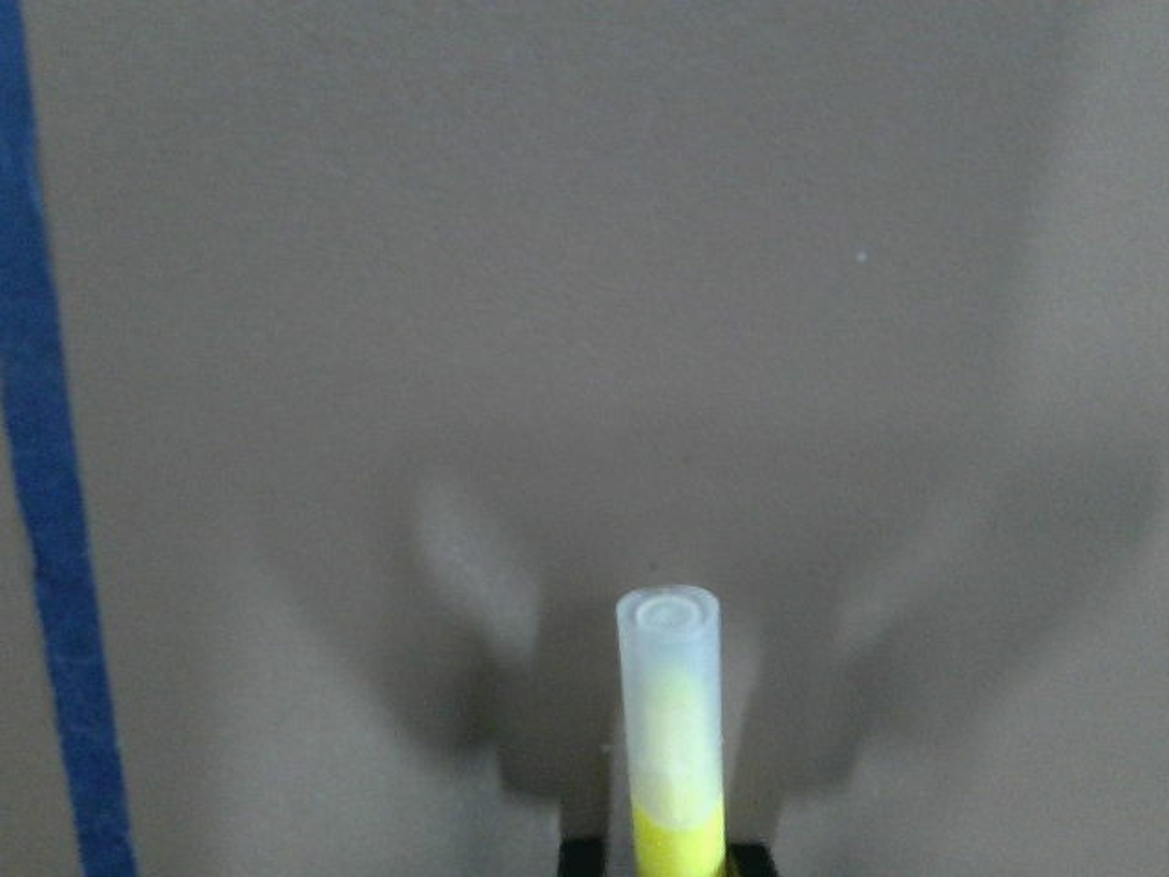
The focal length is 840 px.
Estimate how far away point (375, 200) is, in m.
0.116
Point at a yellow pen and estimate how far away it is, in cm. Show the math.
Position in the image: (667, 625)
Edge pixels: (628, 732), (721, 730)
Apparent size = √((721 - 628)² + (732 - 730)²) = 93 px
Physical size ≈ 1.5 cm
Distance from the camera = focal length · physical size / apparent size = 840 · 1.5 / 93 = 13.5 cm
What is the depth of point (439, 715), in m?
0.145
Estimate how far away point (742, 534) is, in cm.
13.5
